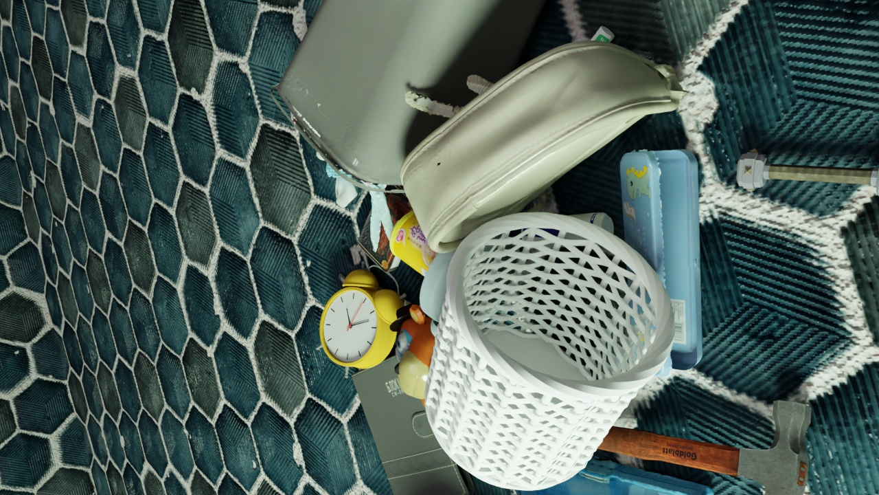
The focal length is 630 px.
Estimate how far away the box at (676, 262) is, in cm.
57.8
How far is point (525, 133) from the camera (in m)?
0.511
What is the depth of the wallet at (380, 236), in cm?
84.7
